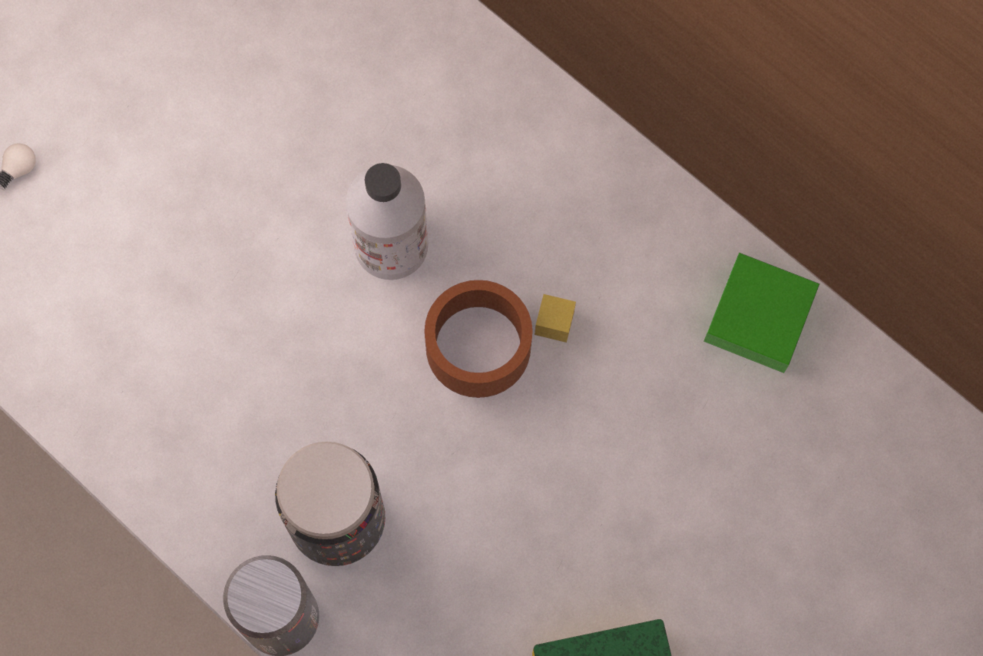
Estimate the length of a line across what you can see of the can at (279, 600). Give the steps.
Real size ≈ 6.4 cm
Edge pixels: (236, 627), (306, 585)
Size in the image = √((306 − 236)² + (627 − 585)²) = 82 px
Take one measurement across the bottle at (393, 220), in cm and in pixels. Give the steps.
Real size ≈ 6.5 cm
Edge pixels: (349, 225), (426, 217)
Size in the image = √((426 − 349)² + (225 − 217)²) = 77 px
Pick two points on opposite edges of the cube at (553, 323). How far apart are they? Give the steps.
Real size ≈ 3.7 cm
Edge pixels: (549, 338), (560, 298)
Size in the image = √((560 − 549)² + (338 − 298)²) = 41 px
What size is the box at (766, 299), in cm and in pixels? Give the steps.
Real size ≈ 8.8 cm
Edge pixels: (744, 357), (779, 268)
Size in the image = √((779 − 744)² + (357 − 268)²) = 96 px
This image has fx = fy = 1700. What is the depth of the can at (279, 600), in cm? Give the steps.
Depth = focal length × real size / size in the image = 1700 × 6.4 / 82 = 132.7 cm
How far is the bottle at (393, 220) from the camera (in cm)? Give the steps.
Depth = focal length × real size / size in the image = 1700 × 6.5 / 77 = 143.5 cm
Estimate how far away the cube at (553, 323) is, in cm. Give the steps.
Depth = focal length × real size / size in the image = 1700 × 3.7 / 41 = 153.4 cm
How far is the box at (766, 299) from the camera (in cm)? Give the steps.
Depth = focal length × real size / size in the image = 1700 × 8.8 / 96 = 155.8 cm
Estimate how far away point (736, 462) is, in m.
1.499
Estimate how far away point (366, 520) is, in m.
1.370
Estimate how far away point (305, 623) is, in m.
1.371
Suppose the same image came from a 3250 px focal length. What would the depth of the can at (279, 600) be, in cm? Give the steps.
Depth = focal length × real size / size in the image = 3250 × 6.4 / 82 = 253.7 cm
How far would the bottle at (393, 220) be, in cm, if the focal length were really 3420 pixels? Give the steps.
Depth = focal length × real size / size in the image = 3420 × 6.5 / 77 = 288.7 cm
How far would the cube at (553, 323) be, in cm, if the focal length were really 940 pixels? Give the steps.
Depth = focal length × real size / size in the image = 940 × 3.7 / 41 = 84.8 cm
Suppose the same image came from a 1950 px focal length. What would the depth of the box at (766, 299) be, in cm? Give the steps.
Depth = focal length × real size / size in the image = 1950 × 8.8 / 96 = 178.8 cm
